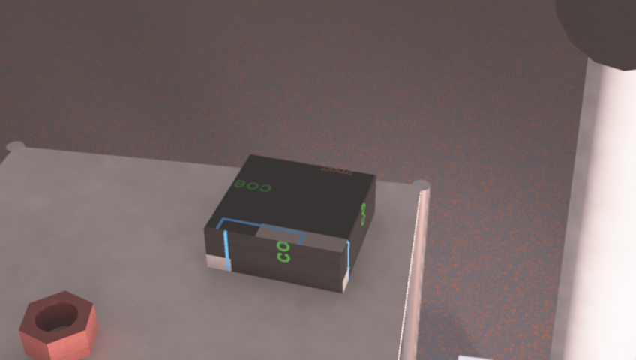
The scene depth at the surface at x=288, y=272 is 476 millimeters.
The extra depth of the surface at x=93, y=1 over the nut at pixel x=54, y=318 is 1803 millimeters.
The depth of the box at pixel x=292, y=223 is 478 millimeters.
Of the surface at x=611, y=130 and the surface at x=343, y=32, the more remote from the camera is the surface at x=343, y=32.
The nut at pixel x=54, y=318 and the box at pixel x=292, y=223 are 130 millimeters apart.
Looking through the camera, the surface at x=550, y=297 is about 1384 millimeters away.
From the lens, the surface at x=193, y=218 is about 527 millimeters away.
